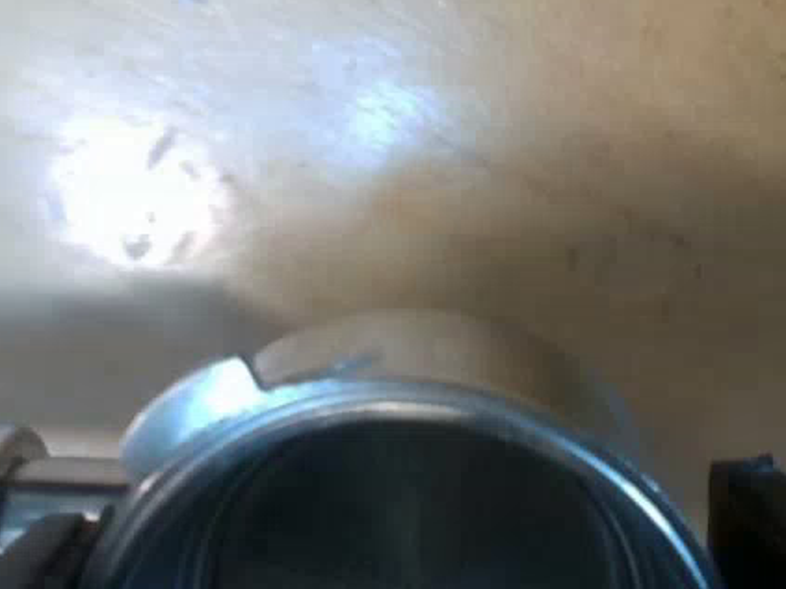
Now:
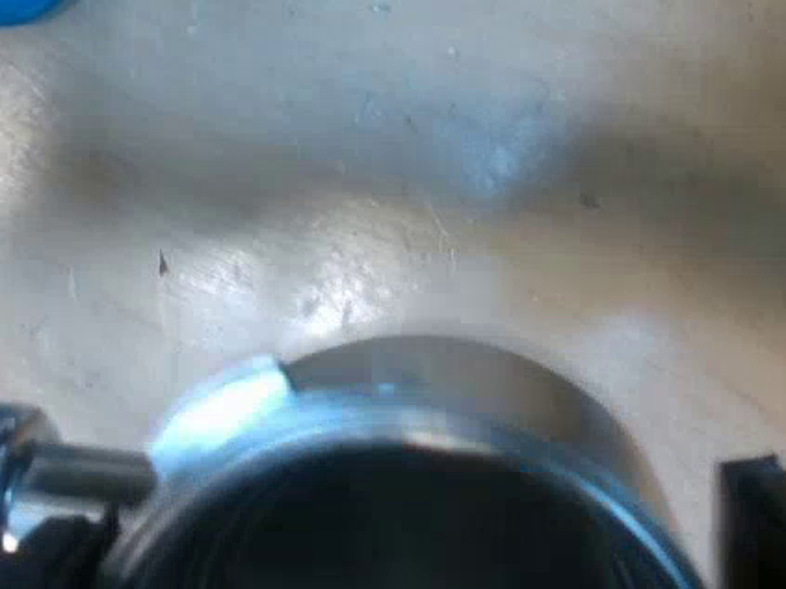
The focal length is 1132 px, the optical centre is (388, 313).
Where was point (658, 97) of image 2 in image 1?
[628, 186]
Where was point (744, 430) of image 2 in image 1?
out of view
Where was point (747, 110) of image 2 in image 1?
[764, 218]
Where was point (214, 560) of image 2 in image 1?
on the gripper
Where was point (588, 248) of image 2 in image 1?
hidden
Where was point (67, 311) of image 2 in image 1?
out of view
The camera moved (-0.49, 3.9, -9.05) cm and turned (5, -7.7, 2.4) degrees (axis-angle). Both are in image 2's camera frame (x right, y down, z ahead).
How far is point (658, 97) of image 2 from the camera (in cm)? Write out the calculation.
In image 1: (628, 186)
Lens distortion: small
Corrected for the turn = (628, 186) rotated by (-5, 7.7, -2.4) degrees = (787, 269)
Disparity in y = 269 − 97 = 172 px
Pixels from centre = 269 − 313 = -44 px
Depth = (focal length × move down − pixels from centre × move ahead) ÷ disparity = (1132 × 3.9 − (-44) × (-9.05)) ÷ 172 = (4414.8 − 398.2) ÷ 172 = 4016.6 ÷ 172 = 23.4 cm
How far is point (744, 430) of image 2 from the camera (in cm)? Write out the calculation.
In image 1: out of view, so can't triangulate
Depth by eye ≈ 24.5 cm
